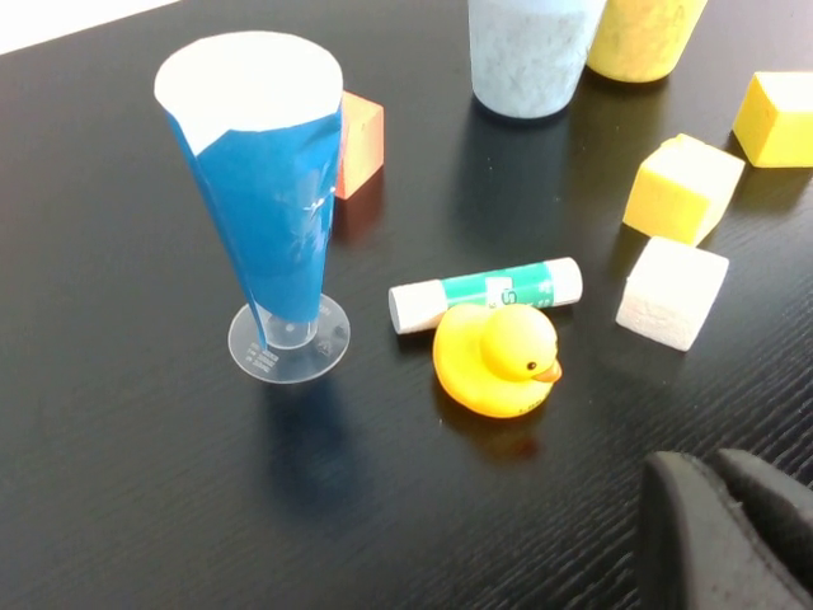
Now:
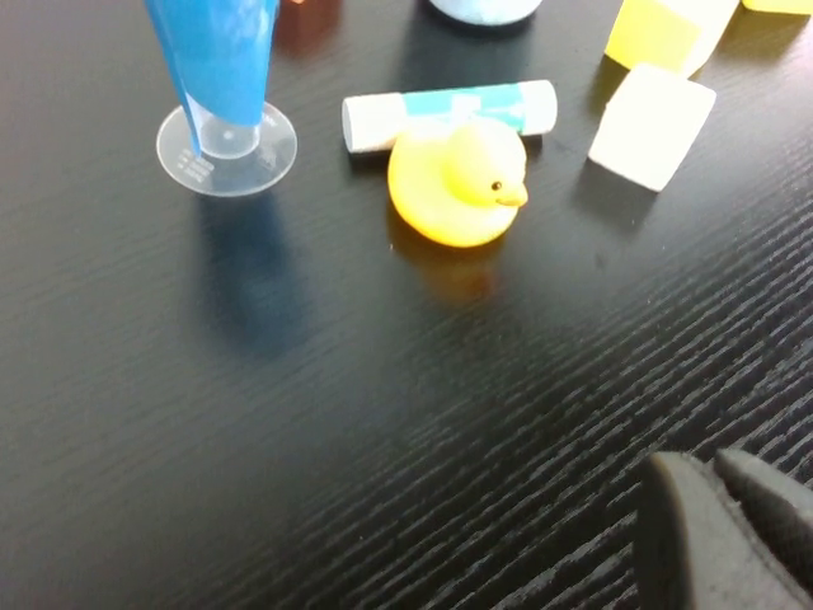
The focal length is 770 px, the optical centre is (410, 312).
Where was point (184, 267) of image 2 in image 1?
[256, 454]
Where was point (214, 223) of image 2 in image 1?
[280, 409]
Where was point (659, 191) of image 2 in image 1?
[687, 350]
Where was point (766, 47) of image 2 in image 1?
[776, 202]
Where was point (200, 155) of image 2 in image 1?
[266, 348]
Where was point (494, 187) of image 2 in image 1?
[530, 367]
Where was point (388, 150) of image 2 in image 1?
[432, 330]
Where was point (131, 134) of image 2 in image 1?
[205, 332]
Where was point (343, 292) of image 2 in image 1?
[399, 469]
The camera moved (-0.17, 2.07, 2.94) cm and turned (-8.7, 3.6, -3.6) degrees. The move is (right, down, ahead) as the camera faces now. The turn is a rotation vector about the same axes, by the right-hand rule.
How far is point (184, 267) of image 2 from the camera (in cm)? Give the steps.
In image 1: (256, 454)
Lens distortion: small
With the camera's turn undone = (256, 454) rotated by (8.7, -3.6, 3.6) degrees = (203, 325)
Parallax in y = 325 - 267 = 58 px
Pixels from centre = 325 - 312 = 13 px
Depth = (focal length · move down - pixels from centre · move ahead) / parallax = (770 · 2.07 - 13 · 2.94) / 58 = (1593.9 - 38.22) / 58 = 1555.68 / 58 = 26.8 cm
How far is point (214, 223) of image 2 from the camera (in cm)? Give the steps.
In image 1: (280, 409)
Lens distortion: small
With the camera's turn undone = (280, 409) rotated by (8.7, -3.6, 3.6) degrees = (228, 282)
Parallax in y = 282 - 223 = 59 px
Pixels from centre = 282 - 312 = -30 px
Depth = (focal length · move down - pixels from centre · move ahead) / parallax = (770 · 2.07 - (-30) · 2.94) / 59 = (1593.9 - (-88.2)) / 59 = 1682.1 / 59 = 28.5 cm
